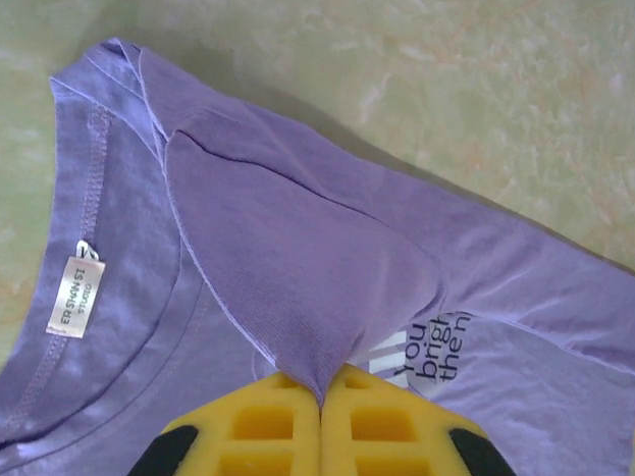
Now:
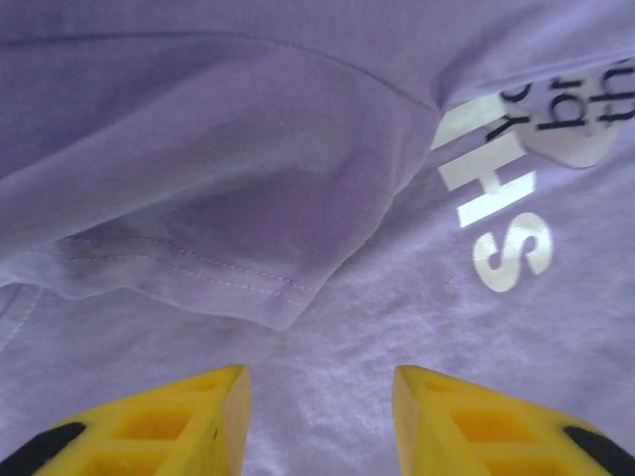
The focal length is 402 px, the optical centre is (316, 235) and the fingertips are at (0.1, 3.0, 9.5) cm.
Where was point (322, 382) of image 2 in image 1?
out of view
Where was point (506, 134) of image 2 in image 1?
[402, 374]
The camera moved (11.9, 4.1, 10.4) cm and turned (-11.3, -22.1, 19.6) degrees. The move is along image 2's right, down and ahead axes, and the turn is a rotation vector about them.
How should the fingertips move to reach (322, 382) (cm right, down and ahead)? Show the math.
Match in image 1: out of view, so can't triangulate
Estimated depth ≈ 16.3 cm
Right of the camera = (x - centre x) · depth / focal length = (322 - 316) · 16.3 / 402 = 0.2 cm
Down from the camera = (y - centre y) · depth / focal length = (382 - 235) · 16.3 / 402 = 6.0 cm
Offset = (right, down, depth) - fingertips = (0.2, 6.0, 16.3) - (0.1, 3.0, 9.5) = (0.1, 3.0, 6.8) cm
Between the fingers? no
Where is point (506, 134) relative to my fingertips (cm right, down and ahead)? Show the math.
Match in image 1: (402, 374)
Lens distortion: small
Without the rotation = (402, 374) rotated by (11.3, 22.1, -19.6) degrees = (616, 238)
Disparity in x = 616 - 506 = 110 px
Pixels from centre = 616 - 316 = 300 px
Depth = (focal length · move right - pixels from centre · move ahead) / disparity = (402 · 11.9 - 300 · 10.4) / 110 = (4783.8 - 3120) / 110 = 1663.8 / 110 = 15.1 cm
Right of the camera = (x - centre x) · depth / focal length = (506 - 316) · 15.1 / 402 = 7.1 cm
Down from the camera = (y - centre y) · depth / focal length = (134 - 235) · 15.1 / 402 = -3.8 cm
Offset = (right, down, depth) - fingertips = (7.1, -3.8, 15.1) - (0.1, 3.0, 9.5) = (7.0, -6.8, 5.6) cm
Between the fingers? no
